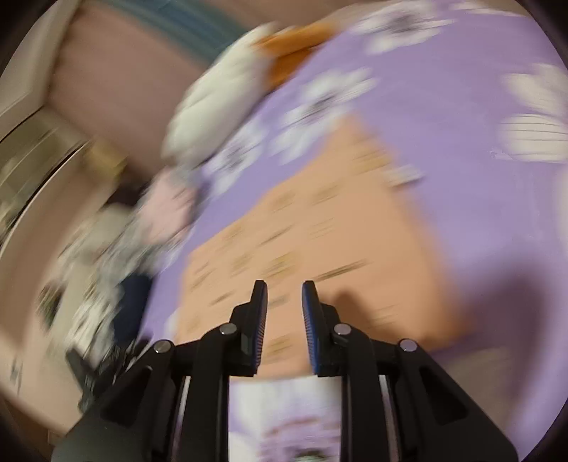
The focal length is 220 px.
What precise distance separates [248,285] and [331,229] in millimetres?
114

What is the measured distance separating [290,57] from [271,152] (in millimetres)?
289

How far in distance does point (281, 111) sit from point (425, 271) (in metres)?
0.500

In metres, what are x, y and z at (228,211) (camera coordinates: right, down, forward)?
(-0.112, -0.041, 0.425)

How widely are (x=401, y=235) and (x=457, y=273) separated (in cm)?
4.9

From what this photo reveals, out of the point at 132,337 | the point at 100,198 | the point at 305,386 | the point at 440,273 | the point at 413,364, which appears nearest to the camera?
the point at 413,364

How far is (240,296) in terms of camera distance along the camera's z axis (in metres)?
0.237

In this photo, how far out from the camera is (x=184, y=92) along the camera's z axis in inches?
42.48

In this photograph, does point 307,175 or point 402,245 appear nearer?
point 402,245

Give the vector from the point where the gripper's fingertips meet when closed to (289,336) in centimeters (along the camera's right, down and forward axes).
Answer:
(0.3, 4.7, 3.2)

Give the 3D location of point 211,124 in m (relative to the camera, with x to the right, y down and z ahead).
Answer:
(-0.205, -0.303, 0.534)

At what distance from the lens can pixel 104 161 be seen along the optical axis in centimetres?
120.9

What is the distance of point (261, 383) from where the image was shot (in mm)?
153

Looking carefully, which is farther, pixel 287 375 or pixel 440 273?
pixel 287 375

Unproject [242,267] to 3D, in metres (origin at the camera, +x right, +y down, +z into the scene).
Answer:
(-0.053, 0.043, 0.267)

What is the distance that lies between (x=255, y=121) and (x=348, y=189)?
0.437 meters

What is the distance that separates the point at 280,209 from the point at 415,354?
9.10 inches

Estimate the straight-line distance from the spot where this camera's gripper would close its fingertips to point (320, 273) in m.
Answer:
0.052

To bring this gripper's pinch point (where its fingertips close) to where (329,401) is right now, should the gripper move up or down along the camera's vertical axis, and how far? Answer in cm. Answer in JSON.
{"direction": "down", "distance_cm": 7.2}

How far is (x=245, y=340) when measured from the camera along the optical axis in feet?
0.254

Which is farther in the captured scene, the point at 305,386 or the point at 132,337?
the point at 132,337

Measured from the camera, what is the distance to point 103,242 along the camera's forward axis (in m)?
1.016

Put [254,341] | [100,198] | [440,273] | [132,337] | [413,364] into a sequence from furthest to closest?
1. [100,198]
2. [132,337]
3. [440,273]
4. [254,341]
5. [413,364]

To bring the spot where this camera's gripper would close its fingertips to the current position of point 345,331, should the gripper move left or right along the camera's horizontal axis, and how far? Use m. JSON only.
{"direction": "right", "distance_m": 0.023}

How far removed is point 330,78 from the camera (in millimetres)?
394

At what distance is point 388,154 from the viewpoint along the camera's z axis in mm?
179

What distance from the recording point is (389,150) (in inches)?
7.14
